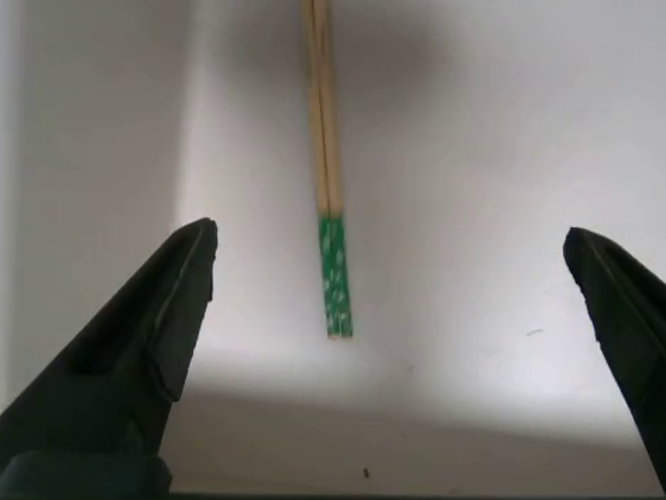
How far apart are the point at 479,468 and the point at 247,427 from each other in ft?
0.499

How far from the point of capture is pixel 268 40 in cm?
25.2

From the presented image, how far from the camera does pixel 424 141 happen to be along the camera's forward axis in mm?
263

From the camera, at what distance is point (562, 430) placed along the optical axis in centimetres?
28.7

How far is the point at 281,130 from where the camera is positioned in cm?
26.2

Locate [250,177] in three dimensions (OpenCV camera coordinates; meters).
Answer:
(-0.047, -0.041, 0.266)

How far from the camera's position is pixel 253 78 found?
255 millimetres

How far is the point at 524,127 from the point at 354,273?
0.422 feet

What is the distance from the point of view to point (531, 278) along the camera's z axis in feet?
0.910

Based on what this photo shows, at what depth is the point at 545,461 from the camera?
0.955 feet

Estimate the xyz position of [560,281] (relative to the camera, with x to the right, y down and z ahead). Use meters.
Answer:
(0.140, 0.020, 0.276)

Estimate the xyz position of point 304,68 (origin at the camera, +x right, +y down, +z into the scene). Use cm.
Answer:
(-1.6, -10.0, 25.6)

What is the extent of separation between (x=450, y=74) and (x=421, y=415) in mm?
207

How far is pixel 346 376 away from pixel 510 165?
16.0 centimetres

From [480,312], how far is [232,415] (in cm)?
16.8

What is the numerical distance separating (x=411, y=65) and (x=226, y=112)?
0.345 ft

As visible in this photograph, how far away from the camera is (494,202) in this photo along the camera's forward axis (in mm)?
269

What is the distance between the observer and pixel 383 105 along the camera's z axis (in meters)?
0.260
